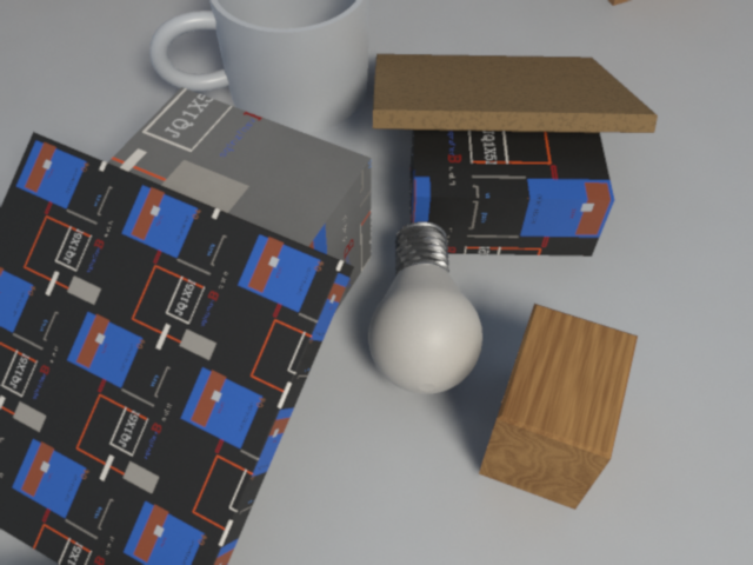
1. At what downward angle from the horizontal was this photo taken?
About 55°.
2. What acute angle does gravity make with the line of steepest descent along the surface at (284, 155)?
About 90°.
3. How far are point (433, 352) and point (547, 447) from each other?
About 60 millimetres.
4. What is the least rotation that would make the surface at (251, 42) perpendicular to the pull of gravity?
About 90°.
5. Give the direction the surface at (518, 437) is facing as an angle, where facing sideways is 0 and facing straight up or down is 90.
About 0°.
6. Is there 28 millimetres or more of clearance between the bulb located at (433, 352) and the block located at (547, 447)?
No.
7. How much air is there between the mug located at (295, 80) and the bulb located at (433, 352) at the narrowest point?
About 109 millimetres.
